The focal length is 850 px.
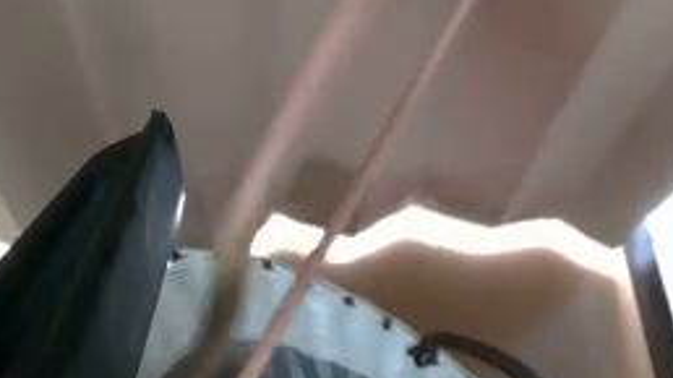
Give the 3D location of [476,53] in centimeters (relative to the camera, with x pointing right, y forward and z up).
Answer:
(14.5, 86.5, 13.9)

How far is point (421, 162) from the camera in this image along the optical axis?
3.449ft

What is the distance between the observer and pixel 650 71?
0.848m

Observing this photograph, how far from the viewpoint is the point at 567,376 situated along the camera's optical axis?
3.553ft

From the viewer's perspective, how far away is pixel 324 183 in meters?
1.039

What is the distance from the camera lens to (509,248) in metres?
1.146

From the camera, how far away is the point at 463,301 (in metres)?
1.112

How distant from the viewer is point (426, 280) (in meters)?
1.114

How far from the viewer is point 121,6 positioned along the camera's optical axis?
27.80 inches

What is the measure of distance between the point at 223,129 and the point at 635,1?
435 millimetres

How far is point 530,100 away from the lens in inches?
36.57

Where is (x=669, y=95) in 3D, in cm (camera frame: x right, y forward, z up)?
(35.5, 87.2, 10.0)

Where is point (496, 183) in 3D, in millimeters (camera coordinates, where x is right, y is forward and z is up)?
(208, 1084, 6)
